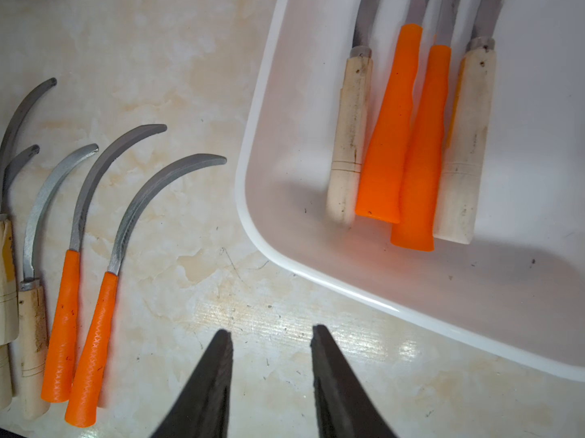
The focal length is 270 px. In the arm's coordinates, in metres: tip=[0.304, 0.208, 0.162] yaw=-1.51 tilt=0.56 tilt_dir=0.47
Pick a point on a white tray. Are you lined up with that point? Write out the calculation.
White tray: pixel (574, 156)
Where the gripper would land: (305, 281)
Gap right in the image ≈ 0.185 m
Gap up in the image ≈ 0.081 m
Image right, in the arm's axes = (cos(yaw), sin(yaw)) = (cos(-1.51), sin(-1.51)) = (0.061, -0.998)
Image up, in the arm's axes = (-sin(yaw), cos(yaw)) = (0.998, 0.061)
Move = gap right · image right + gap up · image up = 0.185 · (0.061, -0.998) + 0.081 · (0.998, 0.061) = (0.092, -0.180) m
Goal = tip + move = (0.304, 0.208) + (0.092, -0.180) = (0.396, 0.028) m
Distance to move = √(0.092² + (-0.180)²) = 0.202 m
Lined up (within 0.02 m)? 0.202 ≥ 0.02, so no
